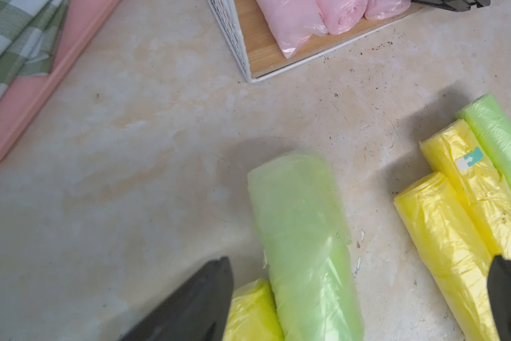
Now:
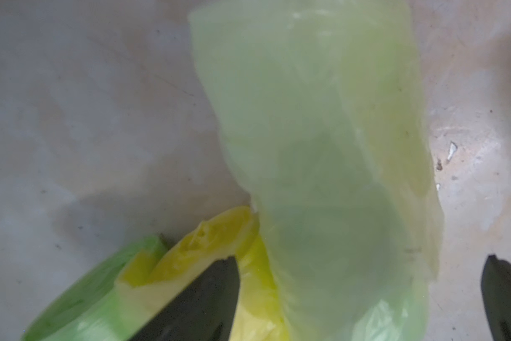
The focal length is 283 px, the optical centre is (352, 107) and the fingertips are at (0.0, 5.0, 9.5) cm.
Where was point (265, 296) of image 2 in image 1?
[269, 316]
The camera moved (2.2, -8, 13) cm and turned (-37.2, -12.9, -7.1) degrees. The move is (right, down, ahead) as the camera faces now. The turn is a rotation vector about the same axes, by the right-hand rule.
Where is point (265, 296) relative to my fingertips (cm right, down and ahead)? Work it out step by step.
In image 1: (269, 316)
Lens distortion: small
Corrected for the turn = (269, 316) rotated by (37.2, 12.9, 7.1) degrees = (336, 95)
Disparity in y = 95 − 296 = -201 px
Pixels from centre = 95 − 107 = -12 px
Depth = (focal length × move down − pixels from centre × move ahead) ÷ disparity = (283 × (-8) − (-12) × 13) ÷ (-201) = (-2264 − (-156)) ÷ (-201) = -2108 ÷ (-201) = 10.5 cm
Right of the camera ≈ -3.2 cm
Down from the camera ≈ 6.5 cm
Offset = (right, down, depth) − fingertips = (-3.2, 6.5, 10.5) − (0.0, 5.0, 9.5) = (-3.2, 1.5, 1.0) cm
Between the fingers? maybe
